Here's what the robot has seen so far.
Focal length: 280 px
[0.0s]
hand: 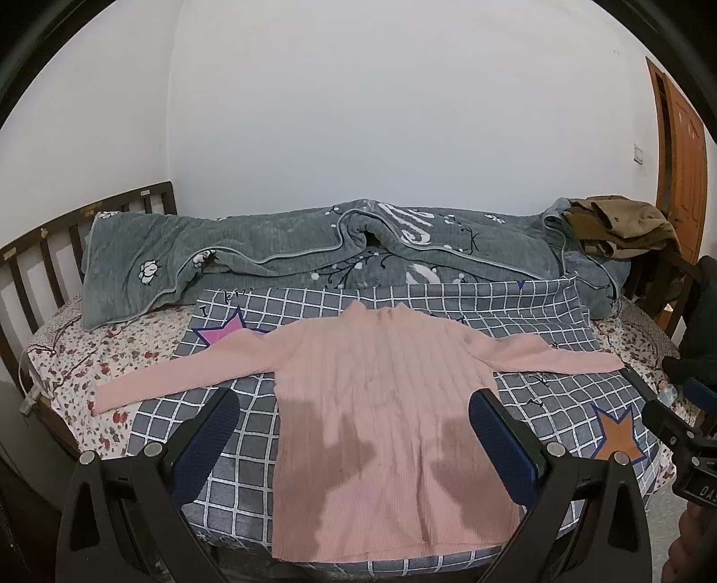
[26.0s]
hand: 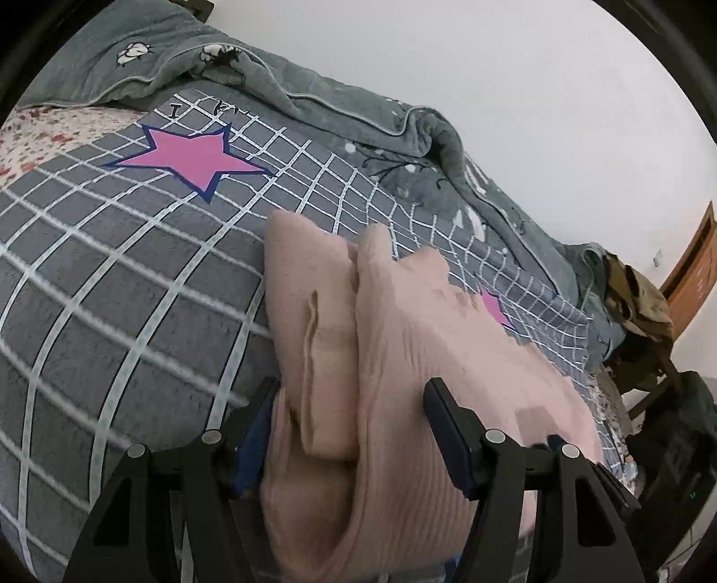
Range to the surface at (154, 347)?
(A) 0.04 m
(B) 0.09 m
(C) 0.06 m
B
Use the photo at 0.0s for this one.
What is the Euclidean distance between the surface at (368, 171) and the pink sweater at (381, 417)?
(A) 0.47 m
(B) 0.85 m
B
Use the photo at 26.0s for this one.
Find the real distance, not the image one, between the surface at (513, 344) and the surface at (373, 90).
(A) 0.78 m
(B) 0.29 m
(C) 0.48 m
A
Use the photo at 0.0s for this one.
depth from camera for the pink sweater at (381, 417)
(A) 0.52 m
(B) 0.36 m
B
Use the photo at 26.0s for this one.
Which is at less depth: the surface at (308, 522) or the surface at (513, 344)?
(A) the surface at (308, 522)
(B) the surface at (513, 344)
A
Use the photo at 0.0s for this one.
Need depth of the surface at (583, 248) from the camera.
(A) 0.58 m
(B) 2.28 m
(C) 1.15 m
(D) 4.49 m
A
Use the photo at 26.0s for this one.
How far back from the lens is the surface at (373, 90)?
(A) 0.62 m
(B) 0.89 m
A
